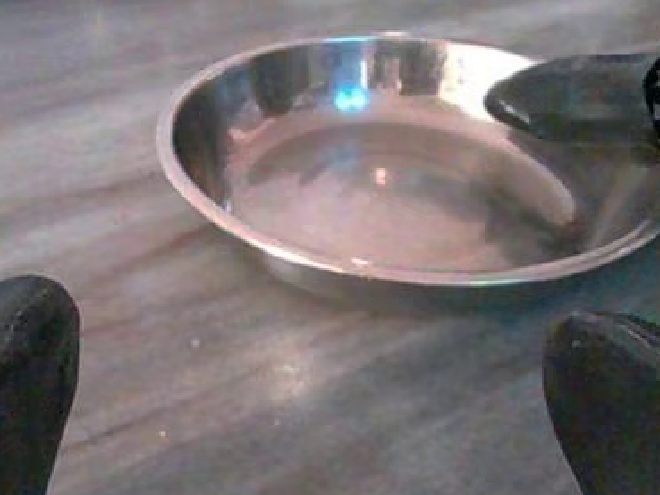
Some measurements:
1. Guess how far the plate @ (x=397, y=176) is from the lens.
Somewhere near 26.3 cm.
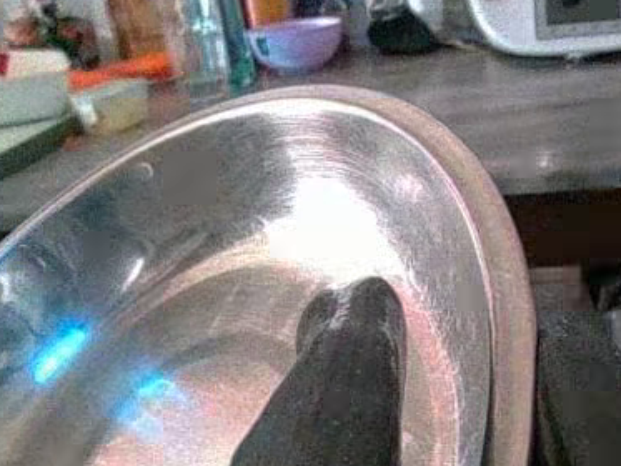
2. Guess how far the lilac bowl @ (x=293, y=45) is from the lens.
Somewhere near 94.1 cm.
